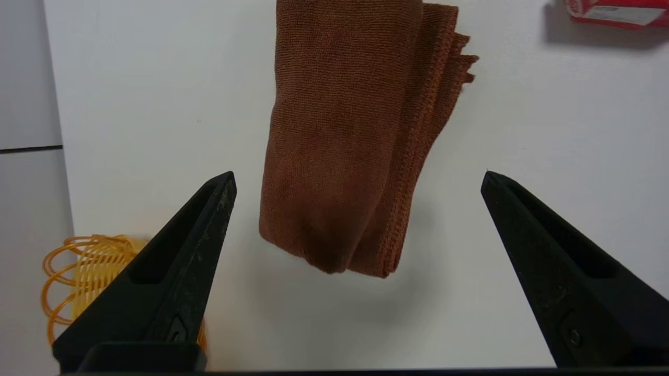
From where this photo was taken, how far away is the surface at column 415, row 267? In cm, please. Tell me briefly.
22 cm or so.

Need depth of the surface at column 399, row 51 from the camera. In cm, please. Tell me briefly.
I'd estimate 16 cm.

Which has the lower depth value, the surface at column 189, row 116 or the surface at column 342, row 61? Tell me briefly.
Looks like the surface at column 342, row 61.

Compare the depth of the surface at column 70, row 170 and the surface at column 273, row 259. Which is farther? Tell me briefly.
That's the surface at column 70, row 170.

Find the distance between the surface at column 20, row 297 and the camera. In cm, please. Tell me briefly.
I'd estimate 28 cm.

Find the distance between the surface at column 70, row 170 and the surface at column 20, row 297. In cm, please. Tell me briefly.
Roughly 11 cm in a straight line.

